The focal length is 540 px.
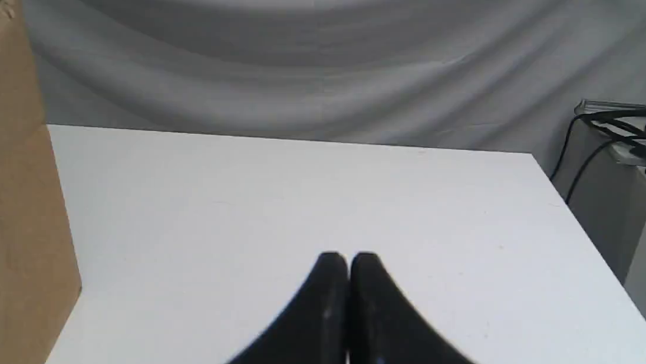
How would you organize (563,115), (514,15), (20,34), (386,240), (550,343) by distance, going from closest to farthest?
(20,34), (550,343), (386,240), (514,15), (563,115)

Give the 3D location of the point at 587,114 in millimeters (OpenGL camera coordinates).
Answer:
(620, 158, -1237)

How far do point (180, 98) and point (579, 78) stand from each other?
942 millimetres

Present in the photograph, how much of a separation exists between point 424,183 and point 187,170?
27.2cm

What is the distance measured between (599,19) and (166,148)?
39.08 inches

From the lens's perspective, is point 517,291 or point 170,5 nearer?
point 517,291

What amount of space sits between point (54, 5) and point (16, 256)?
106.5cm

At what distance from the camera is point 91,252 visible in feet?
1.58

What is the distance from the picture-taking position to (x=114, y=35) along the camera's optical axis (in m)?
1.24

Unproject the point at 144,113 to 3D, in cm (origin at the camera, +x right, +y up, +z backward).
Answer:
(-43.0, 16.6, -132.3)

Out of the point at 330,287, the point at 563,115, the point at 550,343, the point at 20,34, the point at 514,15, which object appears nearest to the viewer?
the point at 330,287

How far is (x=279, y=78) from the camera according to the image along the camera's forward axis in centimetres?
120.9

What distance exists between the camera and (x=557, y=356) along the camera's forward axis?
1.293 feet

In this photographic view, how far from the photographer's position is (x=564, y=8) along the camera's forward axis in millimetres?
1141

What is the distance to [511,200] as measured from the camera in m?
0.59

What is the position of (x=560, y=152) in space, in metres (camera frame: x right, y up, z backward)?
(0.603, 0.075, -1.342)

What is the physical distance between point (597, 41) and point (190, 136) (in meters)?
0.96

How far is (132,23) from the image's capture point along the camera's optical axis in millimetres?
1207

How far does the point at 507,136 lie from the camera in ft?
4.30

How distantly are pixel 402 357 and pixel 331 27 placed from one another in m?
1.11

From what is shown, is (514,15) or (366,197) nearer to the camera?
(366,197)

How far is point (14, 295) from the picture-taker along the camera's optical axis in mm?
336

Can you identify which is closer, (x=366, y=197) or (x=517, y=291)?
(x=517, y=291)
